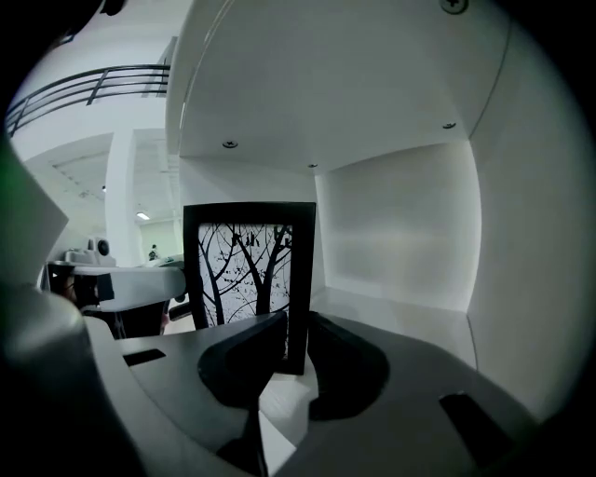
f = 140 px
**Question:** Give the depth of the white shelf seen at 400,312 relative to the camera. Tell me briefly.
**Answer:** Somewhere near 168 mm.

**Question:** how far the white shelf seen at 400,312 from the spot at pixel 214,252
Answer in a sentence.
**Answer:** My estimate is 248 mm.

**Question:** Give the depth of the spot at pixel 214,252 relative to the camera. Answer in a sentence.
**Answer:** It's 102 mm away.

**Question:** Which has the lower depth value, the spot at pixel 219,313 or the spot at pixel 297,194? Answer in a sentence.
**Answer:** The spot at pixel 219,313 is nearer.

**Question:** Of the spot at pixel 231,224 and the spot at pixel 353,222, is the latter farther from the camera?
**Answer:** yep

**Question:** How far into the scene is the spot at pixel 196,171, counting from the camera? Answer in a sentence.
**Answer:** That's 126 mm.

